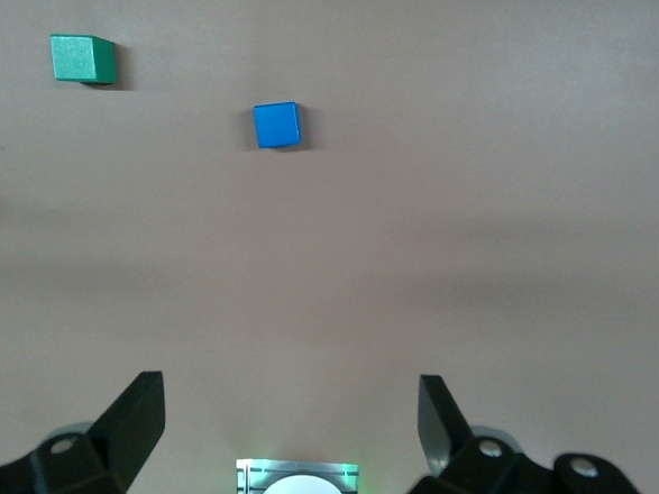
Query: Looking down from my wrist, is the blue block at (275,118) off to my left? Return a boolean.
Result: True
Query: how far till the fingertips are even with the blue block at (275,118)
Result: Still 14.6 in.
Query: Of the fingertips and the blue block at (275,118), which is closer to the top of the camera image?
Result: The blue block at (275,118) is closer to the top edge than the fingertips.
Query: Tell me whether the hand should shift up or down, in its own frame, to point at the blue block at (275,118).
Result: Go up.
